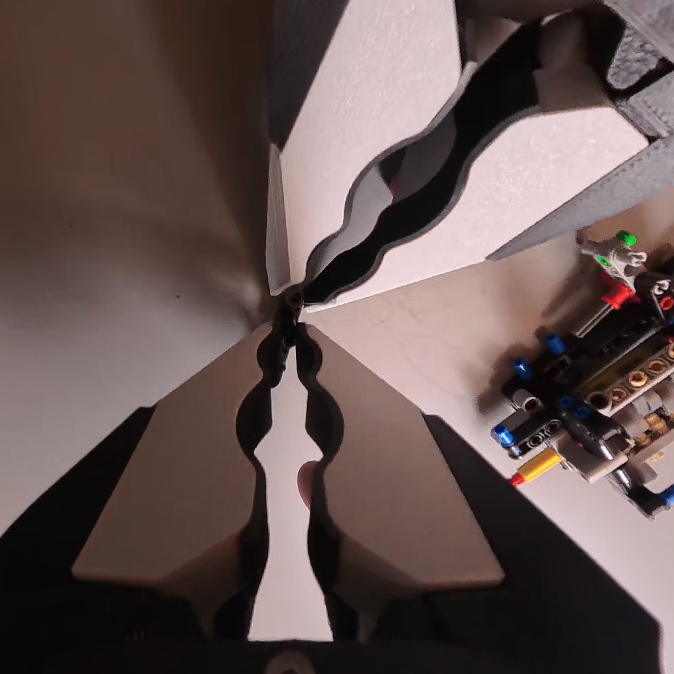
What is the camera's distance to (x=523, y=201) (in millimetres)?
109

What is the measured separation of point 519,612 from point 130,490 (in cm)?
6.2

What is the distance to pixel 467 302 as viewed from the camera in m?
0.184

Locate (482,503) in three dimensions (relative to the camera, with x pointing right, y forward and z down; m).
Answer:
(0.024, 0.076, 0.028)

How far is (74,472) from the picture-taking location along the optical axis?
7.4 cm

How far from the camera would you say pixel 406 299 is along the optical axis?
177 mm

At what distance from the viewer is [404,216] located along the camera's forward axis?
0.125 metres

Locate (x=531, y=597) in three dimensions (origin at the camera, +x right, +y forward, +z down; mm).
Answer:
(27, 62, 36)

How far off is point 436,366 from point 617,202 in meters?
0.094

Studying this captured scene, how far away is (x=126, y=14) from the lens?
129mm

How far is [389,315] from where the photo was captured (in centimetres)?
17.8

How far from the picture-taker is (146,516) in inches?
2.66
